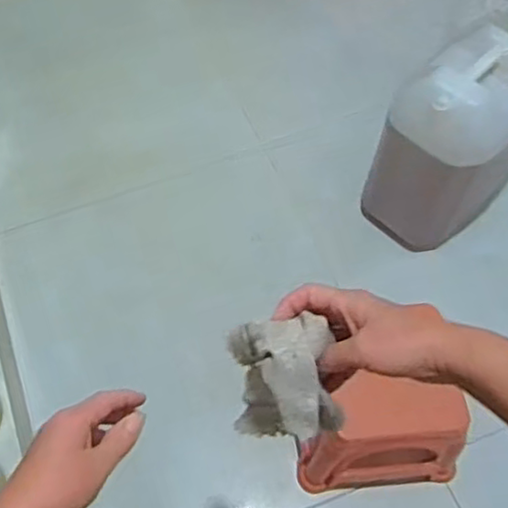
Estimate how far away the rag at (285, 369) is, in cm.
47.7
